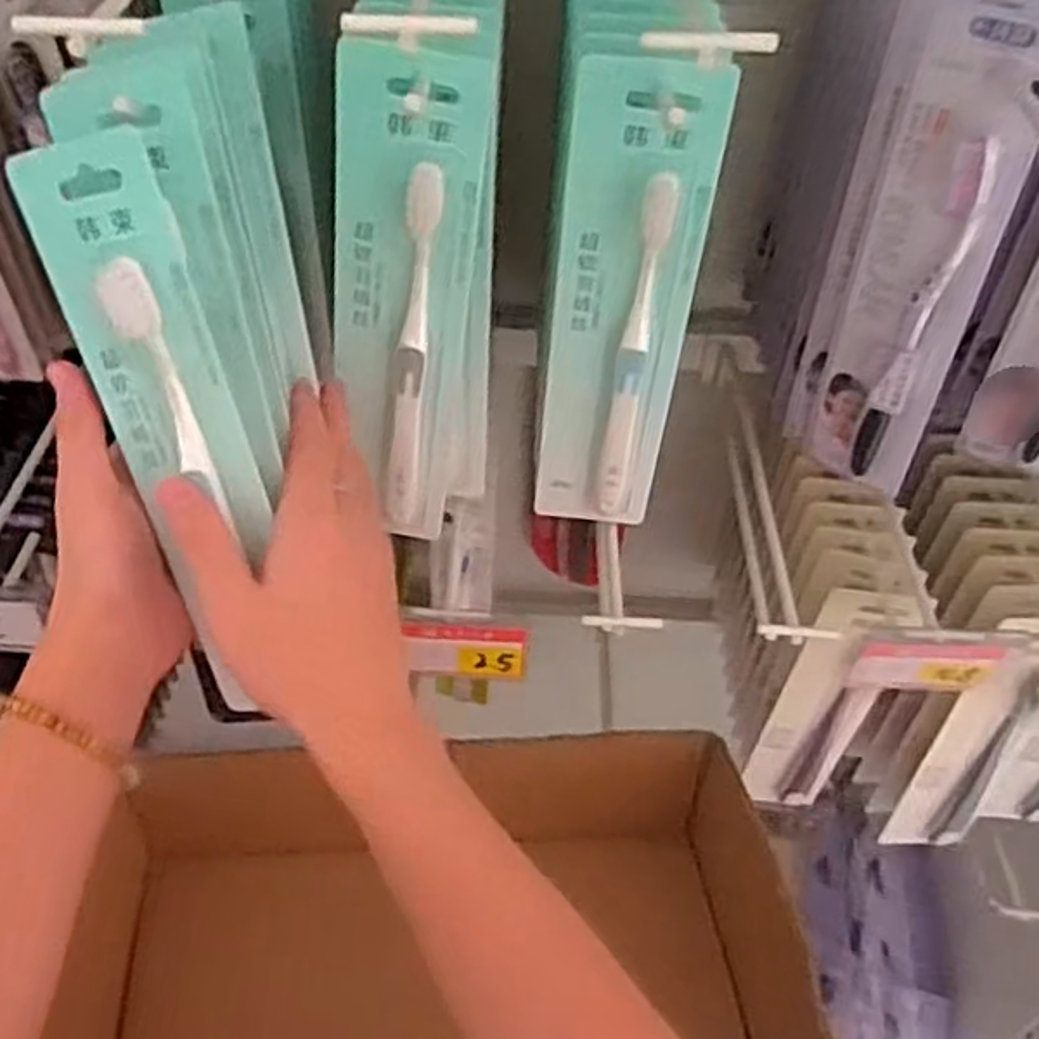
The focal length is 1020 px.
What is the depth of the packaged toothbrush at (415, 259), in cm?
45.8
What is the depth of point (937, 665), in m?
0.52
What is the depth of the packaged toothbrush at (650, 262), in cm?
46.4
